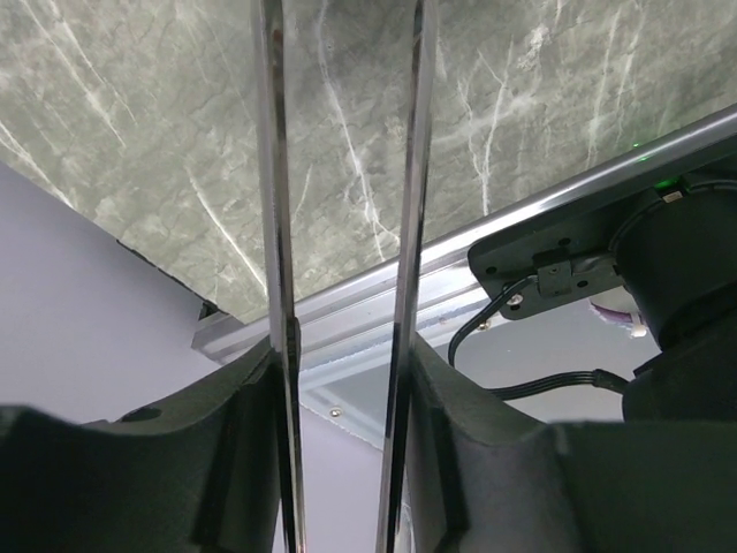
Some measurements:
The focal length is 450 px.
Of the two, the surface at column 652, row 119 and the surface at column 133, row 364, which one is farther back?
Looks like the surface at column 133, row 364.

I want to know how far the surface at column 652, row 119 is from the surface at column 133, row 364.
Approximately 0.301 meters.

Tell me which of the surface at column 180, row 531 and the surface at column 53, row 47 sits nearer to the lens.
The surface at column 180, row 531, it seems.

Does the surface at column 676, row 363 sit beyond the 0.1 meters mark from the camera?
Yes.

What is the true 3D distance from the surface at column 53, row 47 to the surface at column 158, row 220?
approx 0.087 meters

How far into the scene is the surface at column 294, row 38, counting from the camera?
Somewhere near 0.167 meters.

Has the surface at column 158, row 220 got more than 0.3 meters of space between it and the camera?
No.

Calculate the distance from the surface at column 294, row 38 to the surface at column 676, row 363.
About 0.186 meters, straight-line.

